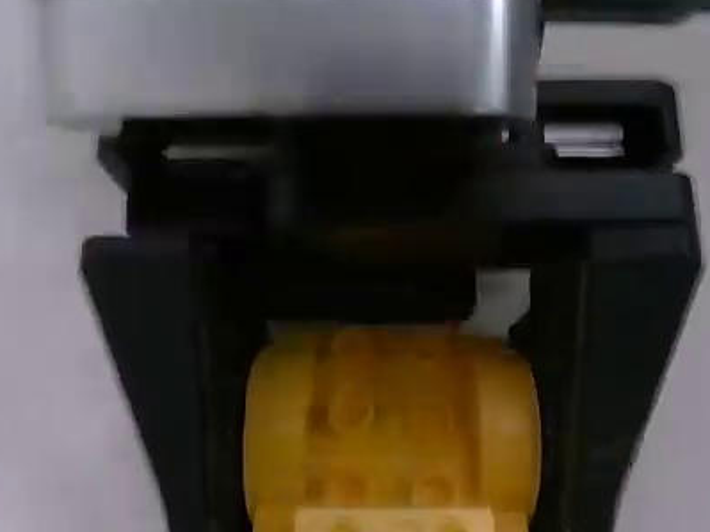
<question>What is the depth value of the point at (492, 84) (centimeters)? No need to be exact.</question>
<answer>It's roughly 6 cm from the lens.</answer>
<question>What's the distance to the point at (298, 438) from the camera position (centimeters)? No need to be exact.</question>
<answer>10 cm.</answer>
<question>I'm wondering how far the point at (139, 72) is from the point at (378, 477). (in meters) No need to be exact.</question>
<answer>About 0.07 m apart.</answer>
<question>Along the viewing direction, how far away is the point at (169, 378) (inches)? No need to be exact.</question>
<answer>The depth is 4 in.</answer>
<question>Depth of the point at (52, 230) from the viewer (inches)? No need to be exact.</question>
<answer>About 8 in from the camera.</answer>
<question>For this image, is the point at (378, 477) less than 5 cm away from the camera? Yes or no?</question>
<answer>No</answer>
